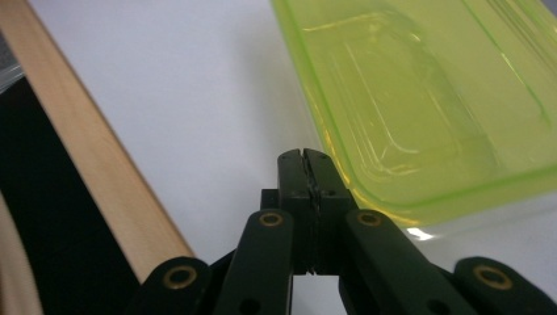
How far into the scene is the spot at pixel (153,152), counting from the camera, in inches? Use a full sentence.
The range from the camera to the spot at pixel (153,152) is 6.4 in.

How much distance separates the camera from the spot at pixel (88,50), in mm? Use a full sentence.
The spot at pixel (88,50) is at a depth of 193 mm.

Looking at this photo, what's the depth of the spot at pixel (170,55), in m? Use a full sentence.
The spot at pixel (170,55) lies at roughly 0.189 m from the camera.

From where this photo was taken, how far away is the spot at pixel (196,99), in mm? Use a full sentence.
The z-distance from the camera to the spot at pixel (196,99) is 176 mm.

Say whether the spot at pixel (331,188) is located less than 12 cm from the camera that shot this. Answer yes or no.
Yes

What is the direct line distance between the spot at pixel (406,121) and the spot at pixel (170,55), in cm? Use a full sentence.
Taking depth into account, the spot at pixel (406,121) and the spot at pixel (170,55) are 15.5 cm apart.

